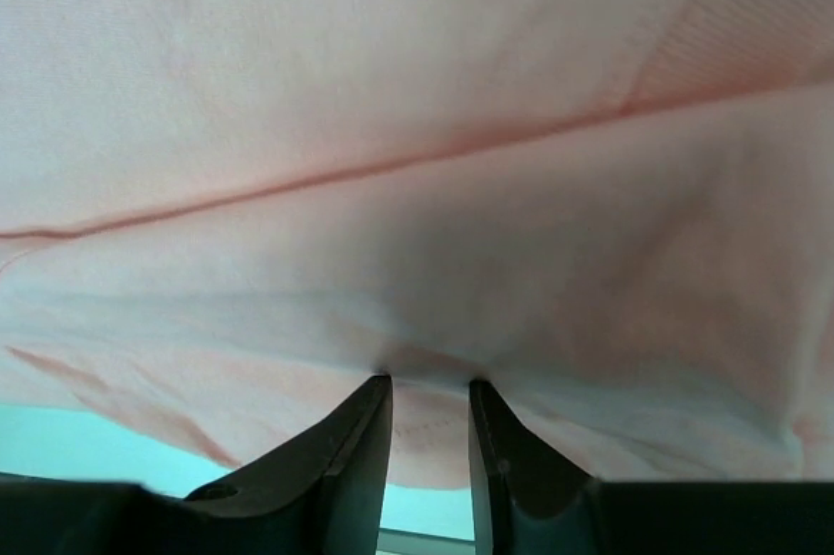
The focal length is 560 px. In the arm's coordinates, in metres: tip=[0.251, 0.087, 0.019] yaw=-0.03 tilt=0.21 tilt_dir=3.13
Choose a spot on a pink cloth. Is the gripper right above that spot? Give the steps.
Pink cloth: at (582, 194)
Spot straight below the gripper: (429, 388)
Gap right in the image ≈ 0.028 m
Gap up in the image ≈ 0.067 m
Image right, in the arm's axes = (cos(yaw), sin(yaw)) = (cos(-0.03), sin(-0.03)) = (1.000, -0.030)
Image up, in the arm's axes = (-sin(yaw), cos(yaw)) = (0.030, 1.000)
Move = gap right × image right + gap up × image up = 0.028 × (1.000, -0.030) + 0.067 × (0.030, 1.000) = (0.030, 0.066) m
Goal = tip + move = (0.251, 0.087) + (0.030, 0.066) = (0.281, 0.153) m
Length of the move = √(0.030² + 0.066²) = 0.072 m
Lined up (within 0.02 m)? 0.072 ≥ 0.02, so no
